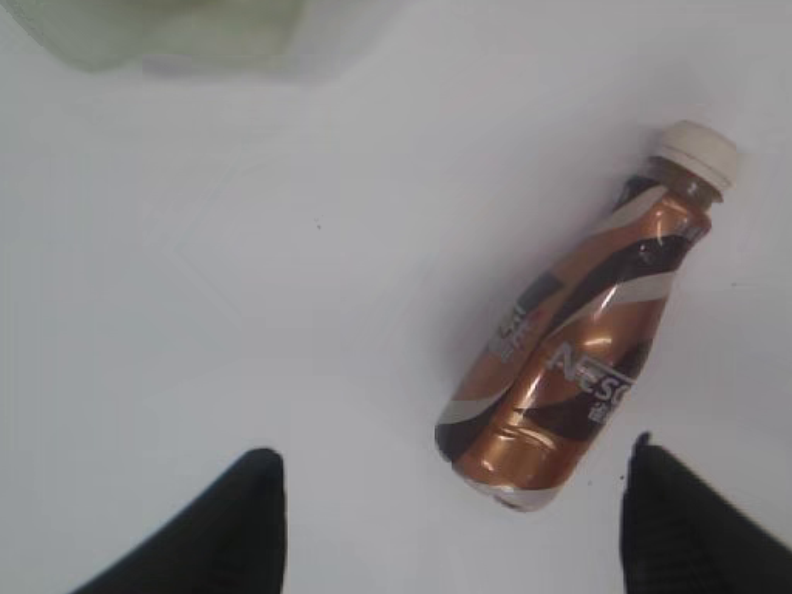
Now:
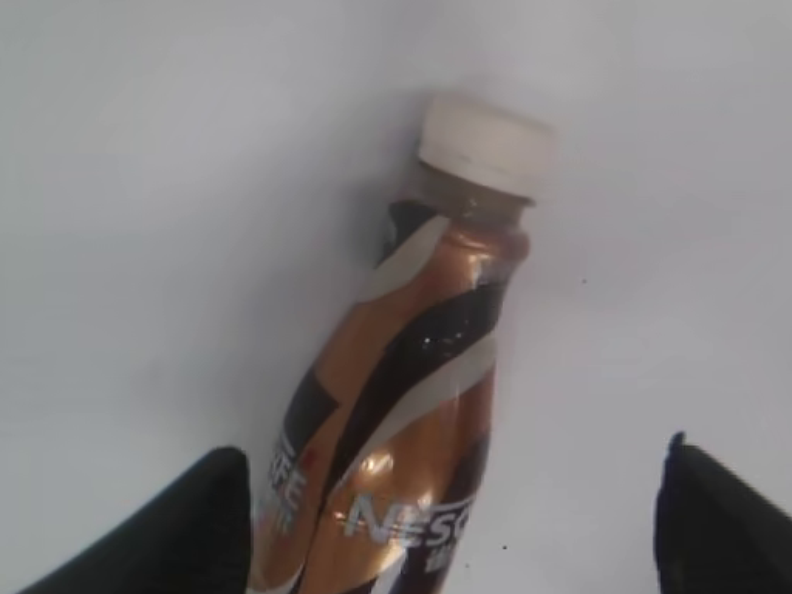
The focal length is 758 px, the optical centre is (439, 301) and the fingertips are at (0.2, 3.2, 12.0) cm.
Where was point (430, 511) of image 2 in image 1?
[605, 371]
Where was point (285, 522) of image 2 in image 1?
[507, 354]
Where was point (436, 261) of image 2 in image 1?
[651, 213]
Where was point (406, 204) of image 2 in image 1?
[638, 178]
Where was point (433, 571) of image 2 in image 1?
[592, 421]
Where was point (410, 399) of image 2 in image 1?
[612, 292]
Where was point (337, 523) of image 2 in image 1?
[544, 359]
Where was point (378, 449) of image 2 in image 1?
[584, 318]
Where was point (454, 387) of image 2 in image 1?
[641, 295]
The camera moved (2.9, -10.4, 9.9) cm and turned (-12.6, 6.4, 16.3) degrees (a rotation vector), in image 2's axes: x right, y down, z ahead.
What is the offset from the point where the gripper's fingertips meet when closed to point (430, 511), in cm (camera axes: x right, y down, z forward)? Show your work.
In image 1: (605, 371)
Lens distortion: small
Without the rotation = (605, 371) rotated by (12.6, -6.4, -16.3) degrees = (509, 169)
Disparity in y = 169 - 511 = -342 px
Pixels from centre = 169 - 301 = -132 px
Depth = (focal length * move down - pixels from centre * move ahead) / disparity = (758 * (-10.4) - (-132) * 9.9) / (-342) = (-7883.2 - (-1306.8)) / (-342) = -6576.4 / (-342) = 19.2 cm
Right of the camera = (x - centre x) * depth / focal length = (430 - 439) * 19.2 / 758 = -0.2 cm
Down from the camera = (y - centre y) * depth / focal length = (511 - 301) * 19.2 / 758 = 5.3 cm
Offset = (right, down, depth) - fingertips = (-0.2, 5.3, 19.2) - (0.2, 3.2, 12.0) = (-0.4, 2.1, 7.2) cm
Is that point where the fingertips would close? no
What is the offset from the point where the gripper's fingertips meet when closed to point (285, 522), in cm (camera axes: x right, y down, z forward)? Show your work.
In image 1: (507, 354)
Lens distortion: small
Without the rotation = (507, 354) rotated by (12.6, -6.4, -16.3) degrees = (412, 179)
Disparity in y = 179 - 522 = -343 px
Pixels from centre = 179 - 301 = -122 px
Depth = (focal length * move down - pixels from centre * move ahead) / disparity = (758 * (-10.4) - (-122) * 9.9) / (-343) = (-7883.2 - (-1207.8)) / (-343) = -6675.4 / (-343) = 19.5 cm
Right of the camera = (x - centre x) * depth / focal length = (285 - 439) * 19.5 / 758 = -4.0 cm
Down from the camera = (y - centre y) * depth / focal length = (522 - 301) * 19.5 / 758 = 5.7 cm
Offset = (right, down, depth) - fingertips = (-4.0, 5.7, 19.5) - (0.2, 3.2, 12.0) = (-4.2, 2.5, 7.5) cm
Is that point where the fingertips would close? no
